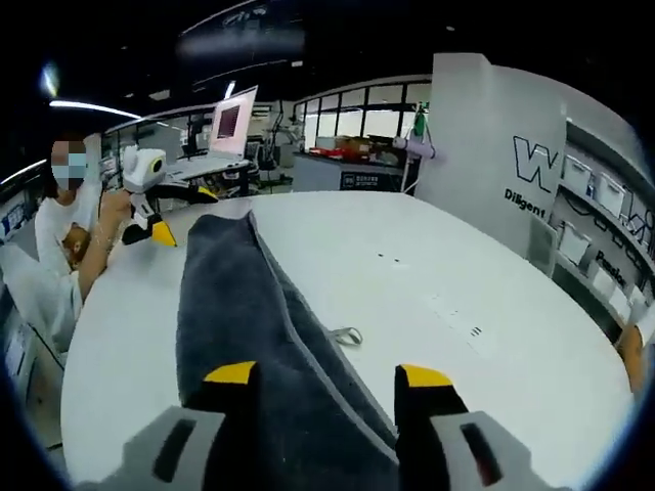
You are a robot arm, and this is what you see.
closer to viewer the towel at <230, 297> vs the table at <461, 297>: The towel.
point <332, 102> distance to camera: 4.16 m.
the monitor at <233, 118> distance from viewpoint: 0.53 m.
